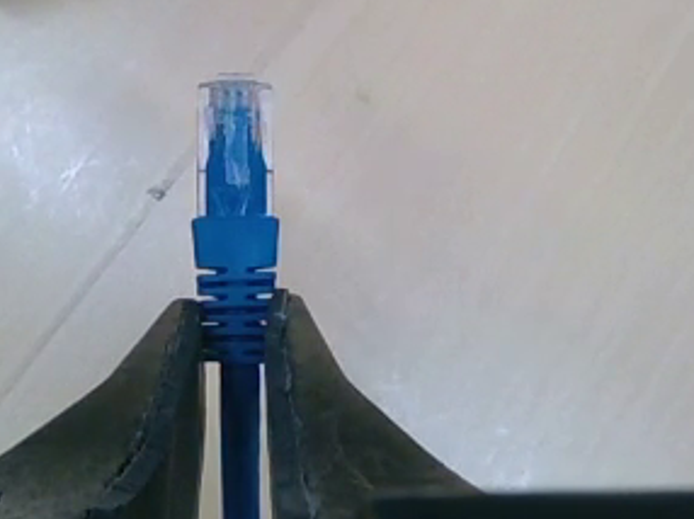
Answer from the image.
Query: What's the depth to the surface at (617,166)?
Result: 23.1 cm
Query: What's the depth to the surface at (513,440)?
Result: 22.3 cm
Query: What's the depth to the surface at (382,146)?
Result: 22.5 cm
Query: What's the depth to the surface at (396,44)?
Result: 22.7 cm
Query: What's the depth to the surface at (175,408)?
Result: 10.0 cm
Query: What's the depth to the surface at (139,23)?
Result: 22.0 cm
